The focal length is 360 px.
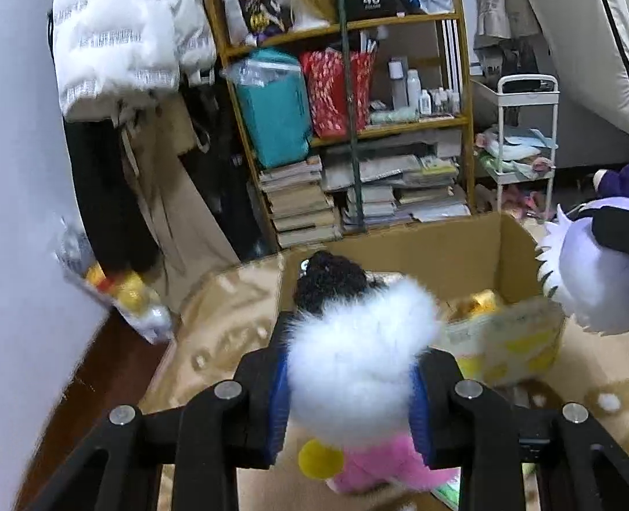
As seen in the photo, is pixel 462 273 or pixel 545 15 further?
pixel 545 15

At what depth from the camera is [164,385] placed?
423 mm

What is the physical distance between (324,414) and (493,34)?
4.091ft

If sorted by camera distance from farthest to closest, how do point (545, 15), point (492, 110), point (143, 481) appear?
point (492, 110)
point (545, 15)
point (143, 481)

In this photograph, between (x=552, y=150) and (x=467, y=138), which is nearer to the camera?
(x=552, y=150)

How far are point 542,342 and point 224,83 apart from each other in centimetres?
109.9

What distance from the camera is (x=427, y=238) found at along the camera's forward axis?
0.362 metres

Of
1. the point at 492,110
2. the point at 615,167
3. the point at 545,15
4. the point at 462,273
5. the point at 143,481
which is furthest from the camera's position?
the point at 615,167

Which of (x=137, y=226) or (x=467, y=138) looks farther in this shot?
(x=467, y=138)

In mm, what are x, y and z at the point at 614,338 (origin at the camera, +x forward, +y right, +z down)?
(287, 329, 101)

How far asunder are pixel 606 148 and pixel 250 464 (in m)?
1.761

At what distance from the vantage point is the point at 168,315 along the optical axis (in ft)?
3.532

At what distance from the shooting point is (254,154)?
1019 mm

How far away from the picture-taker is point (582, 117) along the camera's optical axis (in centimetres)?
108.9

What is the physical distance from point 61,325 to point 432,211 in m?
1.252

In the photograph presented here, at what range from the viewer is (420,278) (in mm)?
384

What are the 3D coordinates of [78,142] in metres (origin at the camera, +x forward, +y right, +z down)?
(0.744, -0.618, -0.273)

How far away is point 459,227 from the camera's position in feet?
1.166

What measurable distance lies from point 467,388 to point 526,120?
49.31 inches

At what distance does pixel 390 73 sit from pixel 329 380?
1067mm

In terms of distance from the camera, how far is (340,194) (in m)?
1.143

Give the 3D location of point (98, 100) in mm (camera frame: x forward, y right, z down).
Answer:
(566, -436, -292)

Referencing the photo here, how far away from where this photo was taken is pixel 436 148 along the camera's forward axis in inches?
42.44
